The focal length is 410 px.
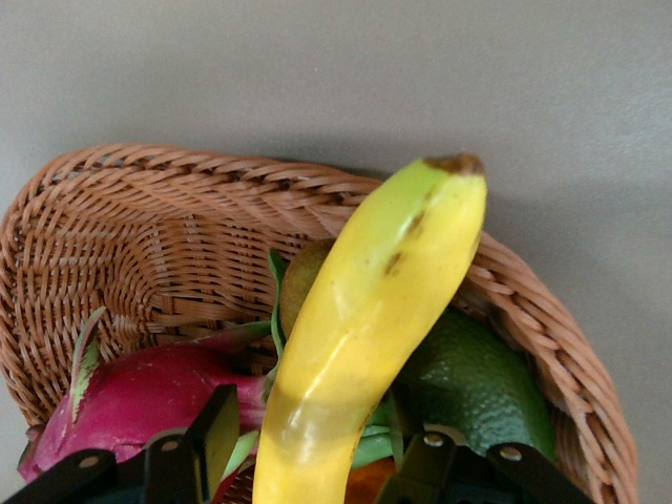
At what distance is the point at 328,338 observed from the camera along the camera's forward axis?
0.403 feet

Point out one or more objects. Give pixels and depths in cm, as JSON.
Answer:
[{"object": "basket", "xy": [158, 231], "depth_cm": 26.1}, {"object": "dark green fruit", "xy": [473, 389], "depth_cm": 14.8}]

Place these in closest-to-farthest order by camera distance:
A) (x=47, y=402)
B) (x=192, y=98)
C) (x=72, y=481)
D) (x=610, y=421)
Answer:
(x=72, y=481) → (x=610, y=421) → (x=192, y=98) → (x=47, y=402)

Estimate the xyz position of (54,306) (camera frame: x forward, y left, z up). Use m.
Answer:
(0.266, 0.188, -0.035)

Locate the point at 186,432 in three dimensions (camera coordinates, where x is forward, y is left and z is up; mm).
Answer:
(121, 46, -53)

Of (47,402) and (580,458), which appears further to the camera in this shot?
(47,402)

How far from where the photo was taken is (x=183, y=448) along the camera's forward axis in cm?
11.1

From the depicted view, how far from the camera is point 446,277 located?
4.47 inches

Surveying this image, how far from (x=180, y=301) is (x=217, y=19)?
0.567ft

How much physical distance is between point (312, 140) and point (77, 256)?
0.170m

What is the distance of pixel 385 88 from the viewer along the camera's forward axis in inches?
7.83

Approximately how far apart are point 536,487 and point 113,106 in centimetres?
29.7

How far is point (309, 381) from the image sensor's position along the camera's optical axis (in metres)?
0.128

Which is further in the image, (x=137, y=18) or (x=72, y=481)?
(x=137, y=18)

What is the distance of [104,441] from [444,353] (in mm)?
161

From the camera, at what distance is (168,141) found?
25.4cm

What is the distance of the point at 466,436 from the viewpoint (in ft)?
0.474

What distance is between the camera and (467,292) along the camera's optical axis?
160mm
